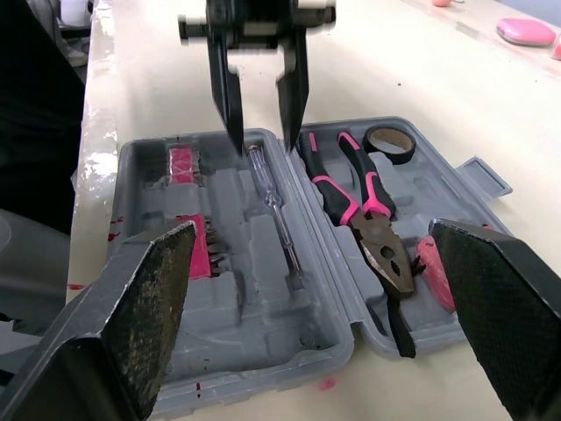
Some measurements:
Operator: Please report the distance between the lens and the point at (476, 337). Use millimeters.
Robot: 79
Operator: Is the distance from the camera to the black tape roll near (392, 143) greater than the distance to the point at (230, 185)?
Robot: Yes
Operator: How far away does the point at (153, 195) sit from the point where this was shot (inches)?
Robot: 9.7
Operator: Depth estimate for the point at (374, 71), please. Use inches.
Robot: 16.9
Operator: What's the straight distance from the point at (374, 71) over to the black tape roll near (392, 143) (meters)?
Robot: 0.175
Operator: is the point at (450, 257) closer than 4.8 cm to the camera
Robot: No
